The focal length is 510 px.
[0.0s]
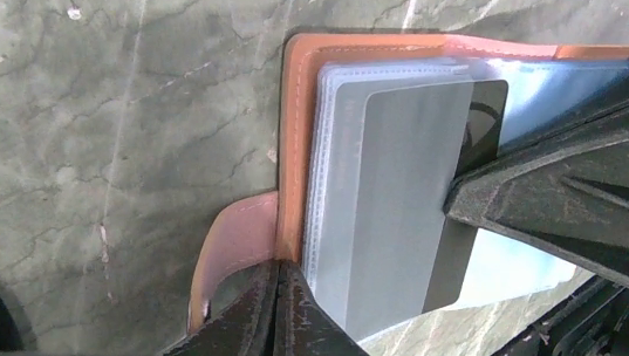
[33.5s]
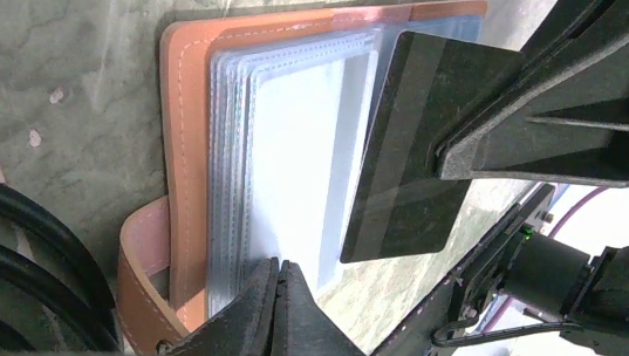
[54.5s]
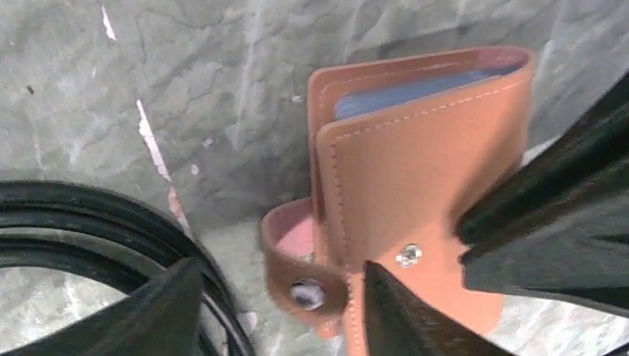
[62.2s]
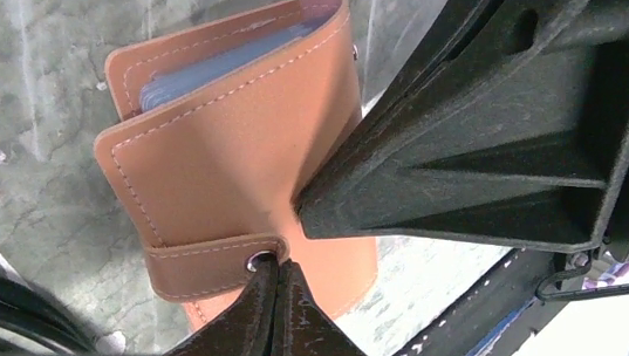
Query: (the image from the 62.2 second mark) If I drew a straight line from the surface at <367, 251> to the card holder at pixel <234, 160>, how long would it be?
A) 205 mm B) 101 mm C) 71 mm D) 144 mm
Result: C
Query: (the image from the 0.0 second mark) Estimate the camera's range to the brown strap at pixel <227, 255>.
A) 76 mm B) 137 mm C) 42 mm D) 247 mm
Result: B
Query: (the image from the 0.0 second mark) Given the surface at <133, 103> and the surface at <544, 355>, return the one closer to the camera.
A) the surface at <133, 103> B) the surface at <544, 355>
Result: A
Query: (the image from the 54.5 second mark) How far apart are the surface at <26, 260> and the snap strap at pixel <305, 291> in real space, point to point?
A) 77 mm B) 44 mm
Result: A
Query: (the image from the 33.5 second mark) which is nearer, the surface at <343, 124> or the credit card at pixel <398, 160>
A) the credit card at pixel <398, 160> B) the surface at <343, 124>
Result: B
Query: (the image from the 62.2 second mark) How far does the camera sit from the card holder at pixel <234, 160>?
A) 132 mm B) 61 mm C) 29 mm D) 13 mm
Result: A
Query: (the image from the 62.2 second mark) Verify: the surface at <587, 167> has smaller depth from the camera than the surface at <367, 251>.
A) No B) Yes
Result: B
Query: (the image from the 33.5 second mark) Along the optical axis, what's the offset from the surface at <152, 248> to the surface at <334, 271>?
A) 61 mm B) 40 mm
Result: A
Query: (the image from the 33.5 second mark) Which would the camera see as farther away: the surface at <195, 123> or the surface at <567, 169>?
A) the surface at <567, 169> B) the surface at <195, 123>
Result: A
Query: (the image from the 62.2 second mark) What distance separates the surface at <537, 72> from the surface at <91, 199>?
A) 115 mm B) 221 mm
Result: A
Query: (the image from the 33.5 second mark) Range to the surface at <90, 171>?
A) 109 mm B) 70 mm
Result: A
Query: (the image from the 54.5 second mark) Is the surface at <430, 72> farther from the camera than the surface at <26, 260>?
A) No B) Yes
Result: B
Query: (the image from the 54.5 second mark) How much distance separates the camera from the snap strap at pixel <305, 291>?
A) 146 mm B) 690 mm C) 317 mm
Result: A
